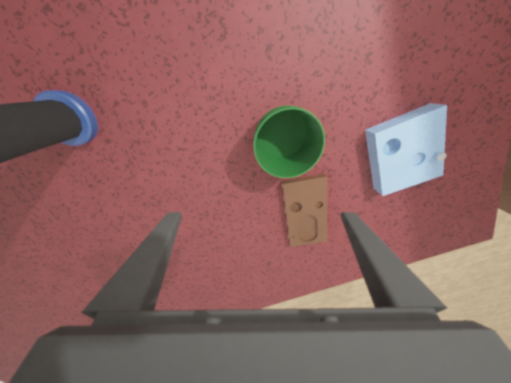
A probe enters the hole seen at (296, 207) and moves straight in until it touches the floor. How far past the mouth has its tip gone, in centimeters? 0.9 cm.
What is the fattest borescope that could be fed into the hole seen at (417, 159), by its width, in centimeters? 2.8 cm.
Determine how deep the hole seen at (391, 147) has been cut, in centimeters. 1.7 cm.
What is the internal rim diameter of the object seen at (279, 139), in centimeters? 10.4 cm.
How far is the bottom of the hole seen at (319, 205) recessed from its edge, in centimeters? 0.8 cm.
